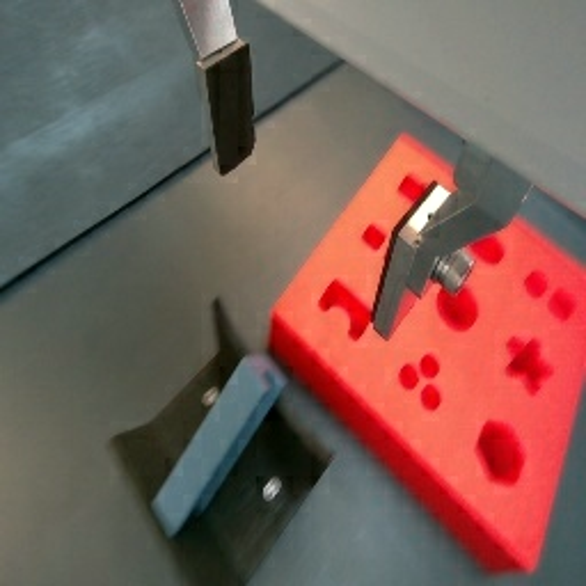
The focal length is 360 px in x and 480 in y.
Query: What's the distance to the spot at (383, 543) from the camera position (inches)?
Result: around 11.0 in
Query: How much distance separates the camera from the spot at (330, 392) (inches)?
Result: around 11.8 in
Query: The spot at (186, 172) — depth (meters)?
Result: around 0.411 m
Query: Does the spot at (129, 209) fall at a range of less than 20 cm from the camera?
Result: no
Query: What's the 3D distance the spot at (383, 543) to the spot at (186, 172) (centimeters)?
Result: around 34.3 cm
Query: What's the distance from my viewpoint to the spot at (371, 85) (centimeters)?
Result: around 51.3 cm
